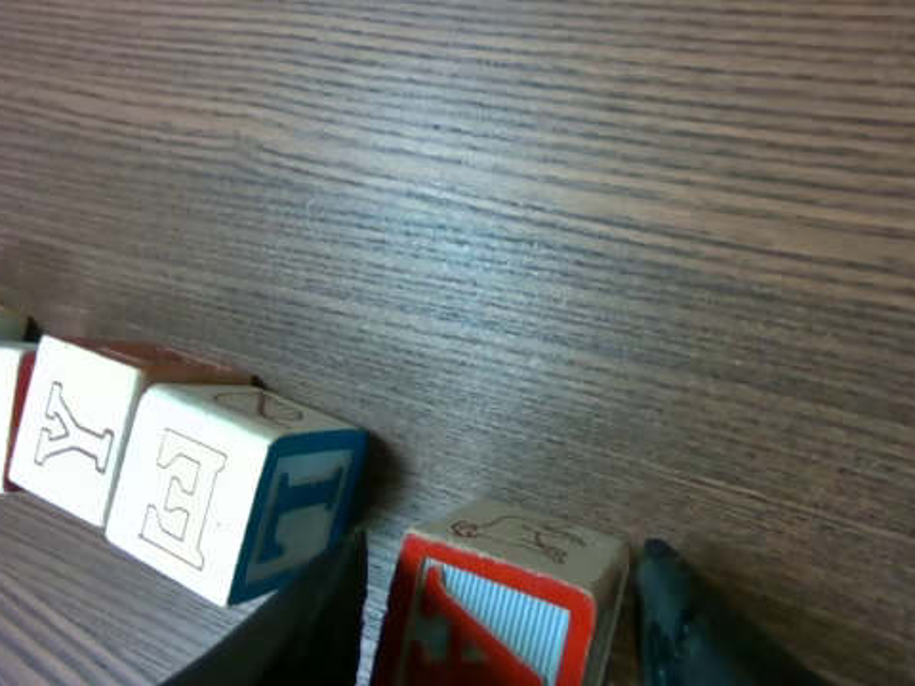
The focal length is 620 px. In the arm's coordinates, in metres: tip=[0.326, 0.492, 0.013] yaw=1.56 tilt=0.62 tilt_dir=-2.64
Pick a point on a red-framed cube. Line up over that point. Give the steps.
Red-framed cube: pixel (471, 620)
Where the gripper would land: (499, 568)
Gap right in the image: about 0.000 m
Gap up in the image: about -0.005 m
Image right, in the arm's axes = (cos(yaw), sin(yaw)) = (cos(1.56), sin(1.56)) = (0.011, 1.000)
Image up, in the arm's axes = (-sin(yaw), cos(yaw)) = (-1.000, 0.011)
Move = gap right * image right + gap up * image up = 0.000 * (0.011, 1.000) + (-0.005) * (-1.000, 0.011) = (0.005, 0.000) m
Goal = tip + move = (0.326, 0.492) + (0.005, 0.000) = (0.331, 0.492) m
Length of the move = sqrt(0.005^2 + 0.000^2) = 0.005 m
Lined up before moving (within 0.02 m)? 0.005 < 0.02, so yes
